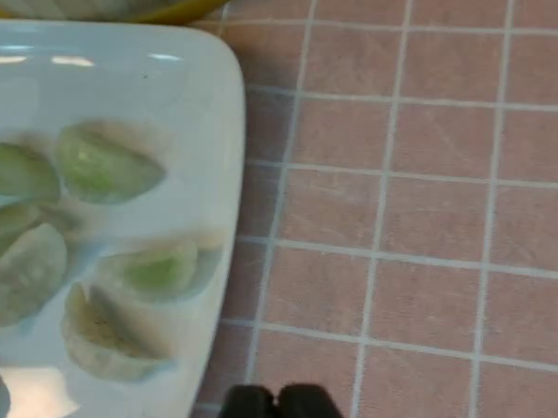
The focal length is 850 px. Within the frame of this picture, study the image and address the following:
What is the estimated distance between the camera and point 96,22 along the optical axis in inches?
17.30

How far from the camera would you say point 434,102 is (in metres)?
0.41

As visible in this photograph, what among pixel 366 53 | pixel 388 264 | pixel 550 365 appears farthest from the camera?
pixel 366 53

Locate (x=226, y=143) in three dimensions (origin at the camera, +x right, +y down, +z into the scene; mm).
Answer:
(-25, -31, 407)

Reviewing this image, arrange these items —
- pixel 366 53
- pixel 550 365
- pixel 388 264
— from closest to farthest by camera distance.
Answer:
pixel 550 365
pixel 388 264
pixel 366 53

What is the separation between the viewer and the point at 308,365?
0.38 meters

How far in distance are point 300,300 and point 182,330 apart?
0.06m

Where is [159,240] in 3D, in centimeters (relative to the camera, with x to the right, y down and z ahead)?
(-5.7, 1.5, 40.8)

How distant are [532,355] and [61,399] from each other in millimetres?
210

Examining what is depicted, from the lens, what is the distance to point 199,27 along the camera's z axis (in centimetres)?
45.2

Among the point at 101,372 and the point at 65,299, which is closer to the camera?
the point at 101,372

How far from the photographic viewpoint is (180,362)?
38.2 centimetres

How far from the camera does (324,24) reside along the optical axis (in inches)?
17.09

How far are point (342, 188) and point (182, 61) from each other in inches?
4.15

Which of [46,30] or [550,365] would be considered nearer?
[550,365]

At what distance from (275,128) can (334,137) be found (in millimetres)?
30

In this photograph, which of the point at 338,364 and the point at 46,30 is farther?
the point at 46,30

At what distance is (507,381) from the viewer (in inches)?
14.04

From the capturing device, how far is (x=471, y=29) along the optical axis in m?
0.42

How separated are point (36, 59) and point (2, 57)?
0.02 metres

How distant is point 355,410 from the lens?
0.36 metres

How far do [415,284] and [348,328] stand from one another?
3.6 cm

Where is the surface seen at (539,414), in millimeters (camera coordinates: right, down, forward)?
(106, 84, 350)
